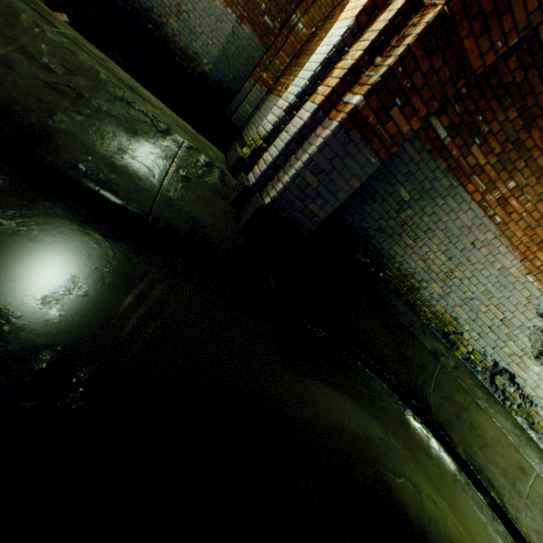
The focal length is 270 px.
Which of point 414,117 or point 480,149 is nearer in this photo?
point 414,117

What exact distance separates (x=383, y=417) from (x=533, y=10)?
370 centimetres

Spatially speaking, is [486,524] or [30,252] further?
[486,524]

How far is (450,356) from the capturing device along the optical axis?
4395 millimetres

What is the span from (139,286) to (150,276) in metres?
0.14

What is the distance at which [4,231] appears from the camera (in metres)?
1.28

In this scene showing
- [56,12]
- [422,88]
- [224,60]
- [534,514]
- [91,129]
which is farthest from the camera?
[224,60]

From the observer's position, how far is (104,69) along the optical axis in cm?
249

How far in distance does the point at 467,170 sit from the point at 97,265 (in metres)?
4.35

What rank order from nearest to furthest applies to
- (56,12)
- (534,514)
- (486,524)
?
(486,524), (534,514), (56,12)

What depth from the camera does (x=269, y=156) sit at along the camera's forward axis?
117 inches

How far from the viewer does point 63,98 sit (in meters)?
2.05

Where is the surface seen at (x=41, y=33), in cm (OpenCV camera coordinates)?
(-178, -184, 209)

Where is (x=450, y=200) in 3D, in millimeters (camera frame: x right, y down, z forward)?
(2512, -992, 3801)

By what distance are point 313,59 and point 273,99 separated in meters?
3.05

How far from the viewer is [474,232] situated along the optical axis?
3.96m

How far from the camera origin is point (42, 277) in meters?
1.25

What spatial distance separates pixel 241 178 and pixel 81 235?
1.85 metres

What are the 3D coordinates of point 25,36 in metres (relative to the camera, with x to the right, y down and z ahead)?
(-1.82, -1.74, 2.02)

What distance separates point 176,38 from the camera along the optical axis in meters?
6.13

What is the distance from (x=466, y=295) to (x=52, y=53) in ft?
18.5

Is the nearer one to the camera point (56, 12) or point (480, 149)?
point (480, 149)

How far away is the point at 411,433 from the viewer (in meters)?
2.91
